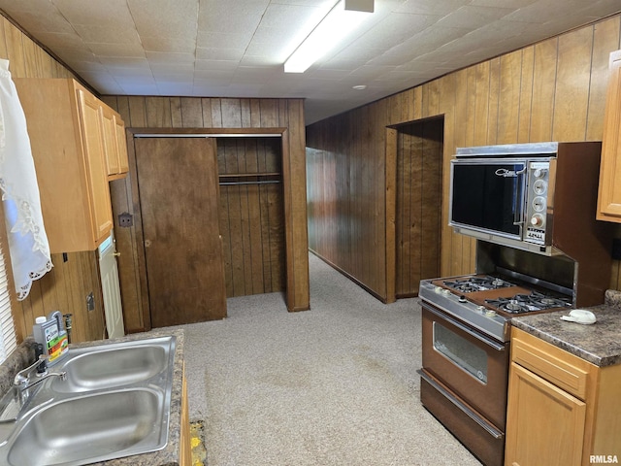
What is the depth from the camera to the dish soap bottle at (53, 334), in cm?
171.8
